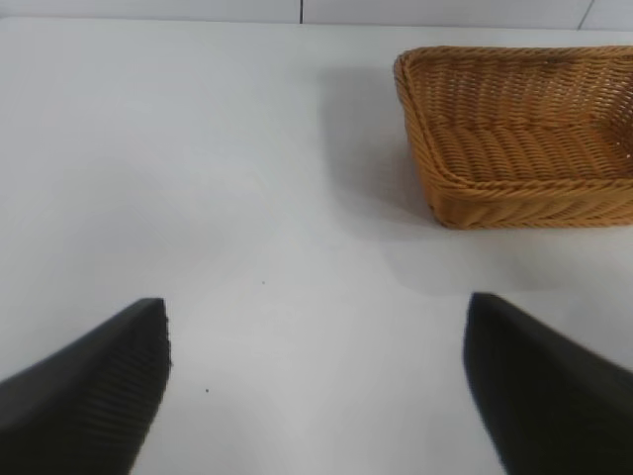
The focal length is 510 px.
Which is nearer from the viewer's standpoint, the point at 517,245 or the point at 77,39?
the point at 517,245

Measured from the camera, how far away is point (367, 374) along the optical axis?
31.5 centimetres

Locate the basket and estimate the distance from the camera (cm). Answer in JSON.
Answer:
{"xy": [514, 189], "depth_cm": 35.4}

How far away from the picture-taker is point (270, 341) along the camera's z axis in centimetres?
32.6

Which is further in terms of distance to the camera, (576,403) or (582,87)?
(582,87)

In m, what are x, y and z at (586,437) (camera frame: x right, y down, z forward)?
(0.038, 0.031, 0.075)

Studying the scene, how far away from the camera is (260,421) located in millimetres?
292

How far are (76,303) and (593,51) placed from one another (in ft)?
1.588

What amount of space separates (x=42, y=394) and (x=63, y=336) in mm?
274

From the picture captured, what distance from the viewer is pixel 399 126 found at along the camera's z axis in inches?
19.69

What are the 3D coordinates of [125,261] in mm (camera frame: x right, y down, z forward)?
(-140, 26, 362)

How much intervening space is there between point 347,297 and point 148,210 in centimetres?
17.0

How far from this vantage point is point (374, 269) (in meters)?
0.372

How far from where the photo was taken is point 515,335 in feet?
0.323

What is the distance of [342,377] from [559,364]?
0.787 feet

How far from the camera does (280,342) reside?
32.6 centimetres

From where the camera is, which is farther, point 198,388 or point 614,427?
point 198,388

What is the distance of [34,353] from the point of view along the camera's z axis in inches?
12.20
